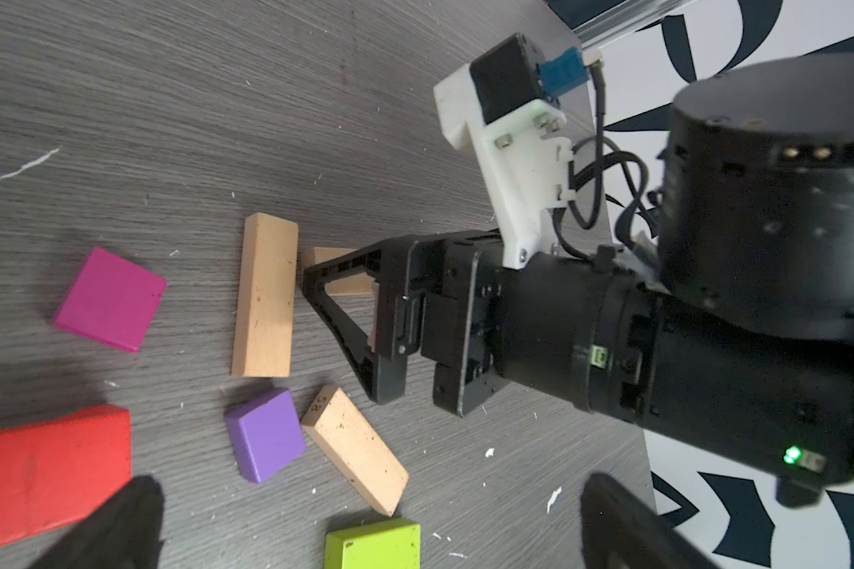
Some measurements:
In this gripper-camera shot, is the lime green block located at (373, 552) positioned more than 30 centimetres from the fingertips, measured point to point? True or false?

False.

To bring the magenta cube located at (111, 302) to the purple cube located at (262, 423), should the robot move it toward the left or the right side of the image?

Right.

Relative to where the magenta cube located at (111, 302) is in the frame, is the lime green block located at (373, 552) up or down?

Down.

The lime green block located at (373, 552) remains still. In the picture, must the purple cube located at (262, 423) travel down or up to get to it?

Down.

